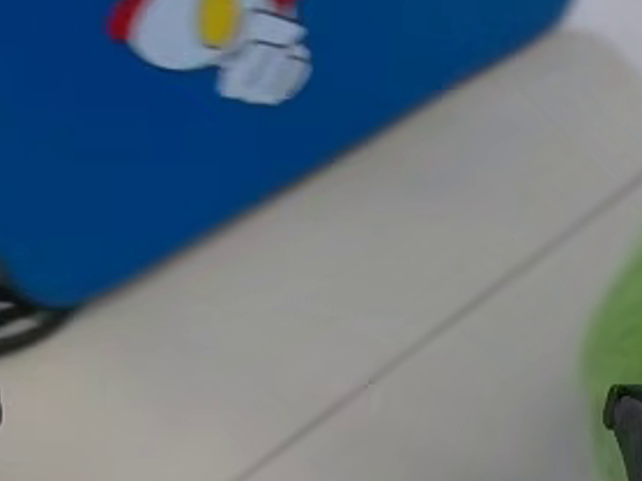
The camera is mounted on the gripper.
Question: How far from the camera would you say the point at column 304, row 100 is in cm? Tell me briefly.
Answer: That's 39.8 cm.

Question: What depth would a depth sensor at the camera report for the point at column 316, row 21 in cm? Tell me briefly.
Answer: It's 38.7 cm away.

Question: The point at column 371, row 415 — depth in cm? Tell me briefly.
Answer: It's roughly 30.2 cm from the lens.

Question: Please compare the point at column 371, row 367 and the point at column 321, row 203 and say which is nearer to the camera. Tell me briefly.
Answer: Should be the point at column 371, row 367.

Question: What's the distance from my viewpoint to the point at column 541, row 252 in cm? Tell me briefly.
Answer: Roughly 36.1 cm.

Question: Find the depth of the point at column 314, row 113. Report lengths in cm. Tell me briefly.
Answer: Roughly 40.4 cm.

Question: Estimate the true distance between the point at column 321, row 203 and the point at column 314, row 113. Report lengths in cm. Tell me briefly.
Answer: Just about 3.9 cm.

